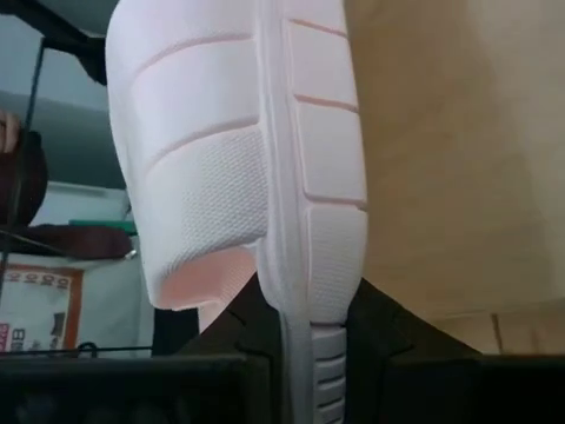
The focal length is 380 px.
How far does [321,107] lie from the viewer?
0.09 metres

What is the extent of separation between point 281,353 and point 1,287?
2.814ft

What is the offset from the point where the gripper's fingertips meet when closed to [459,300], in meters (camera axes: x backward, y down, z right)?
(-0.044, 0.017, 0.062)

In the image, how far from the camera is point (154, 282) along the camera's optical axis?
0.10 metres

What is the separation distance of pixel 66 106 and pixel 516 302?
11.499ft

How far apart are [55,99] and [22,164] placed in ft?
9.07

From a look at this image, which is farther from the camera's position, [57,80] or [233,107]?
[57,80]

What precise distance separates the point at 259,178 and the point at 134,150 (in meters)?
0.04

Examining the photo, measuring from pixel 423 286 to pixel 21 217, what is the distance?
83.1 cm

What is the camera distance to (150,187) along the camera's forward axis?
9.3 centimetres

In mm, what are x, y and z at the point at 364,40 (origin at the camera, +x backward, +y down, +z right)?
(-178, -79, 38)

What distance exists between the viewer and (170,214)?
0.09 m

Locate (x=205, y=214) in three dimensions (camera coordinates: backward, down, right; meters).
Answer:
(-0.086, 0.001, -0.017)

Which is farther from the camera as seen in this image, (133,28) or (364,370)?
(133,28)

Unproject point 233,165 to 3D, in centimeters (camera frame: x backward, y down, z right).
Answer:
(-8.5, -1.0, -1.1)

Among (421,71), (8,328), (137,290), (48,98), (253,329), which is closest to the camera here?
(253,329)

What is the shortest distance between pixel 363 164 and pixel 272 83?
1.13 inches

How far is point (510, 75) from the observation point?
116mm

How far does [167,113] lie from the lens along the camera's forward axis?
0.298ft

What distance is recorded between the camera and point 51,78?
9.731ft

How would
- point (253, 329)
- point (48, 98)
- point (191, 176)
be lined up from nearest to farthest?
point (253, 329)
point (191, 176)
point (48, 98)

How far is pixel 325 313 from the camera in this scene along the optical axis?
0.08 meters

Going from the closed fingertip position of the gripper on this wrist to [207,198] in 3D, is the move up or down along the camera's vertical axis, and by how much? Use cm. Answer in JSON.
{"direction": "up", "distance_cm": 2.1}

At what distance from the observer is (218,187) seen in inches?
3.37

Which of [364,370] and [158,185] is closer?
[364,370]

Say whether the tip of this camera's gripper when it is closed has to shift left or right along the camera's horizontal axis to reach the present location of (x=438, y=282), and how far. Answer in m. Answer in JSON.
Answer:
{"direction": "right", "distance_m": 0.056}

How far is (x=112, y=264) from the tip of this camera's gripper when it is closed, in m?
0.81
